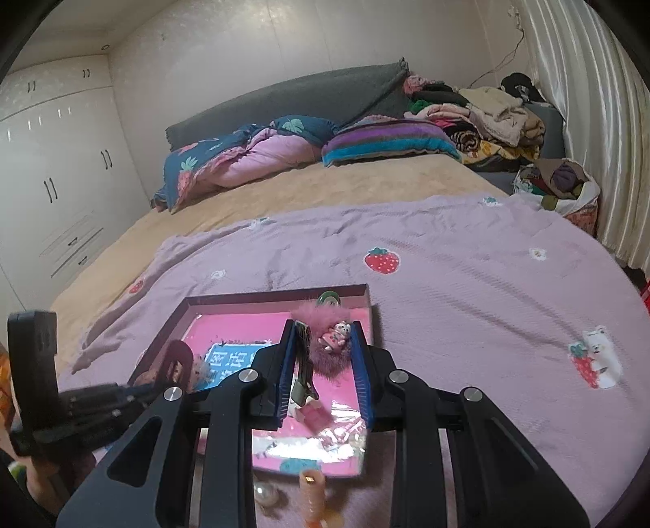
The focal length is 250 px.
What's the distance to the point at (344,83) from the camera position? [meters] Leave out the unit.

1.54

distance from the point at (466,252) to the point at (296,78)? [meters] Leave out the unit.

2.04

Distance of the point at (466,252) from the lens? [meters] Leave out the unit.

0.36

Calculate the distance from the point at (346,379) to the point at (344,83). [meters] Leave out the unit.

2.02

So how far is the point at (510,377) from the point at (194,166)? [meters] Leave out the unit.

1.40

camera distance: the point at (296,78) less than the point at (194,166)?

nope

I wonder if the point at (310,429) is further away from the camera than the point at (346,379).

nope

